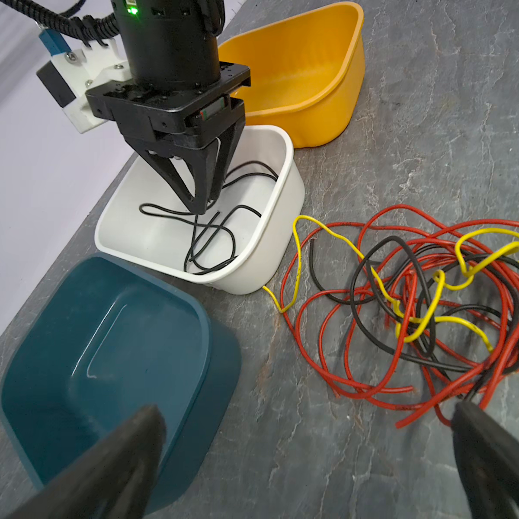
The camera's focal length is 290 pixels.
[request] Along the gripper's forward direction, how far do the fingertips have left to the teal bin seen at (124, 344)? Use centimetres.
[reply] 19.8 centimetres
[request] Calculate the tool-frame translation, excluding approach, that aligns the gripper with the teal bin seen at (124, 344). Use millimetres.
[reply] 200 millimetres left and 148 millimetres down
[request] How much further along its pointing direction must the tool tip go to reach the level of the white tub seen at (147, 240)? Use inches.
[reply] 11.8 inches
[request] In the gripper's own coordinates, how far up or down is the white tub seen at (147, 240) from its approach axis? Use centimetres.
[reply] 7.1 centimetres down
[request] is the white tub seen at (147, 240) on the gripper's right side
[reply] no
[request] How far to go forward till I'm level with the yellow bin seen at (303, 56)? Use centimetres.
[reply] 41.8 centimetres
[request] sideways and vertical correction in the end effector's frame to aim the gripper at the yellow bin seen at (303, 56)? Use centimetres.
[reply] 0.8 centimetres right and 13.6 centimetres up
